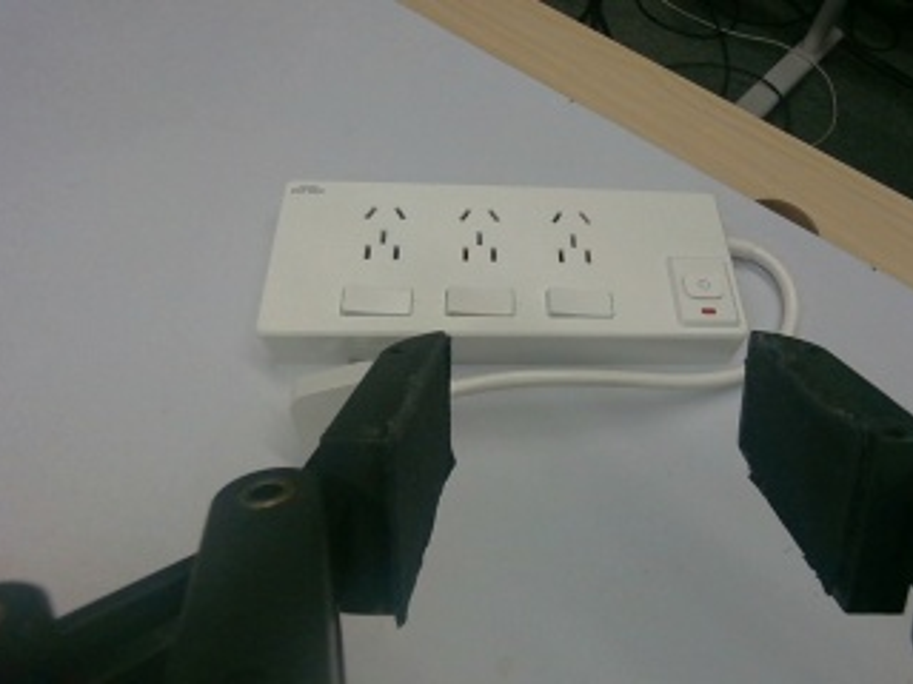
> What's the span of the power strip along its longest direction? Give it in centimetres. Digits only.
21.1
> What distance is the power strip from the camera at? Give it in centimetres. Digits only.
28.5
